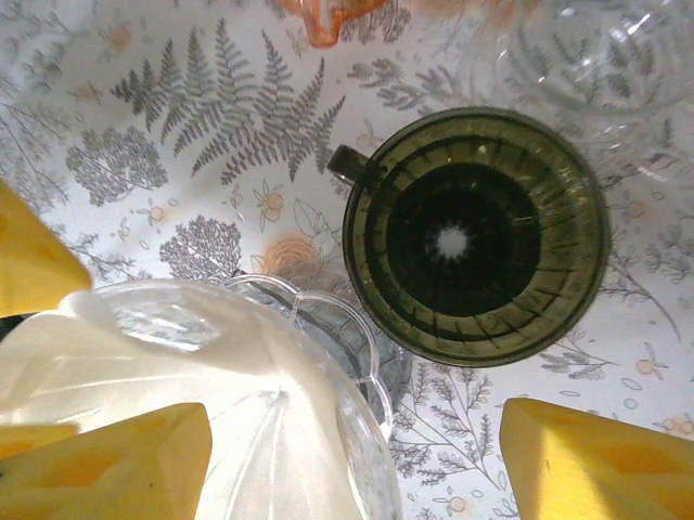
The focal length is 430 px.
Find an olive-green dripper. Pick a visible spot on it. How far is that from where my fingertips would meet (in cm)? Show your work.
Where the fingertips would meet: pixel (355, 420), depth ≈ 9.3 cm
Olive-green dripper: pixel (475, 232), depth ≈ 24.1 cm
Ahead = object depth - fingertip depth = 24.1 - 9.3 = 14.8 cm
Right of the fingertips ≈ 7.0 cm
Down from the fingertips ≈ -5.1 cm
Straight-line distance = √(ahead² + right² + down²) = √(14.8² + 7.0² + (-5.1)²) = 17.1 cm
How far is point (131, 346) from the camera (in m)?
0.103
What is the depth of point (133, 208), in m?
0.281
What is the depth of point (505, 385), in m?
0.250
